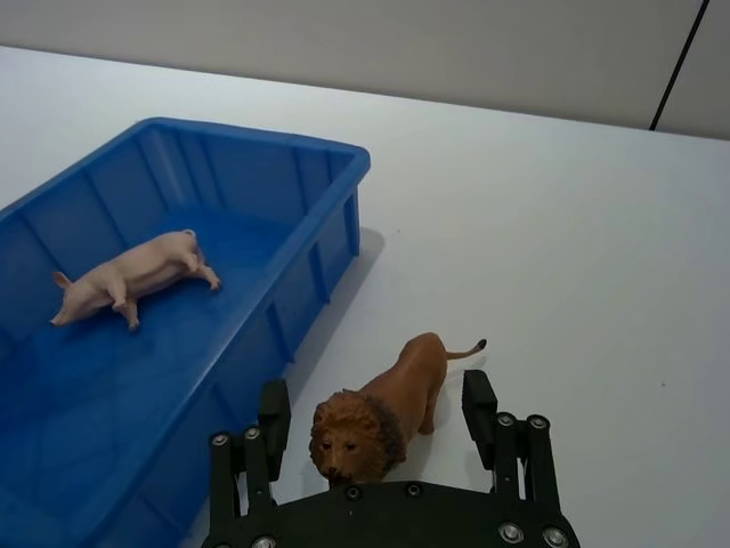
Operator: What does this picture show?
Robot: A black gripper with open fingers is positioned around a brown toy lion on a white surface, next to a blue plastic bin with a pink toy pig lying inside.
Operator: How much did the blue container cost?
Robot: I can't tell what the blue container cost from a photo.
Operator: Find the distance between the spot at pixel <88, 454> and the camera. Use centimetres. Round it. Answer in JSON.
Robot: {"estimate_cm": 22}
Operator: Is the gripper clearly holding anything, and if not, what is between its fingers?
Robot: It doesn't clearly hold anything; its fingers are open on either side of a toy lion.
